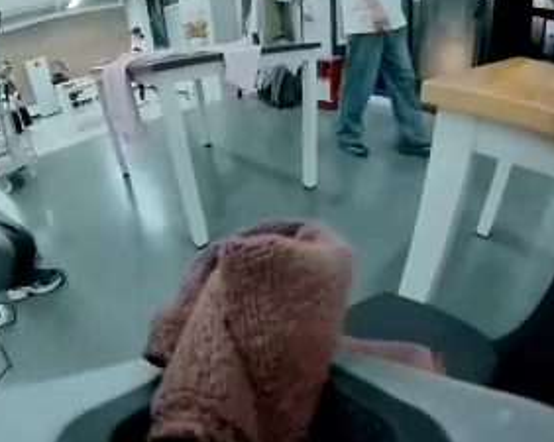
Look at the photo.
Operator: Give me the range from the camera to the red cloth at pixel (248,342).
Robot: 0.076 m
Operator: How far back from the lens is the spot at (427,122)?
Robot: 2.481 m
Operator: what depth is the spot at (136,391) at
Robot: 0.069 m
